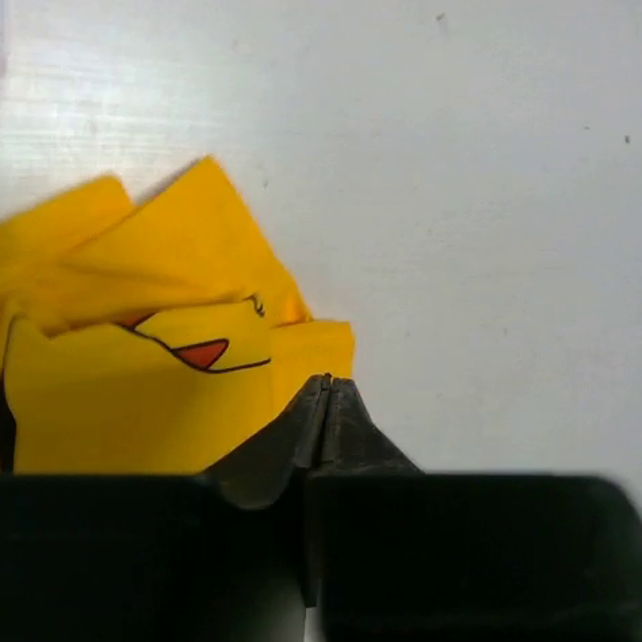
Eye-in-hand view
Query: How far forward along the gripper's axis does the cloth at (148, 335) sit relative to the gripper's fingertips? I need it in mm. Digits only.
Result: 32
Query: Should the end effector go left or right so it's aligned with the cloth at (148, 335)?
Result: left
